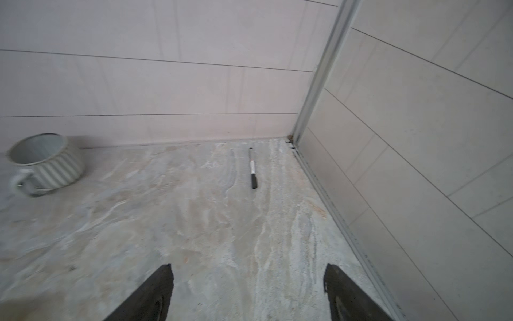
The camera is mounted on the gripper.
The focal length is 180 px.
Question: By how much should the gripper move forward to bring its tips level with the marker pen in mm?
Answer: About 368 mm.

